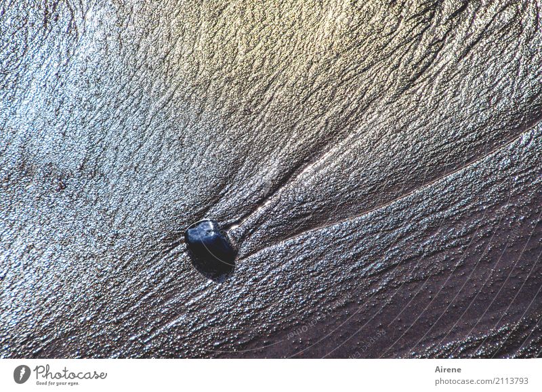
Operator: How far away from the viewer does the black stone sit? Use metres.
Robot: That's 0.468 m.
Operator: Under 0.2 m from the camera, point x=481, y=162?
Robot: no
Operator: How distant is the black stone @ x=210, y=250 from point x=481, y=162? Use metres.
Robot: Somewhere around 0.195 m.
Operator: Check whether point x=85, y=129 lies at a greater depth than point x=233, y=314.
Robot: yes
